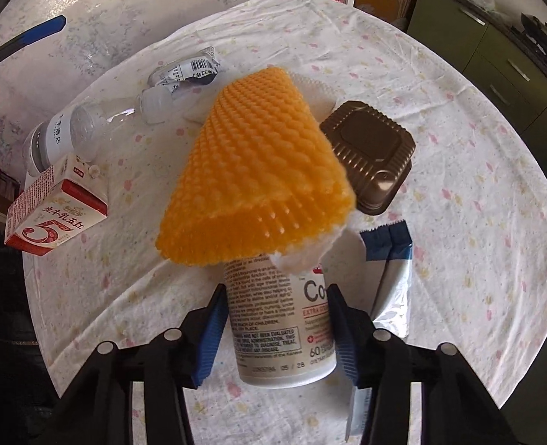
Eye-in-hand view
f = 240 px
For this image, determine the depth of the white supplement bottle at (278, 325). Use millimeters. 84
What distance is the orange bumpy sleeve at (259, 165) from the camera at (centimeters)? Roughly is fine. 7
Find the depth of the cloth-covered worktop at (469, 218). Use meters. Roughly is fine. 0.14
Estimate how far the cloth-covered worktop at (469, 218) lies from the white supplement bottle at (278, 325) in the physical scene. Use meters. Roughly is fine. 0.17
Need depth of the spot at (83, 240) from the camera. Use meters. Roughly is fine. 0.15
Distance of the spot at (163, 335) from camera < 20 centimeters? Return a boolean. True
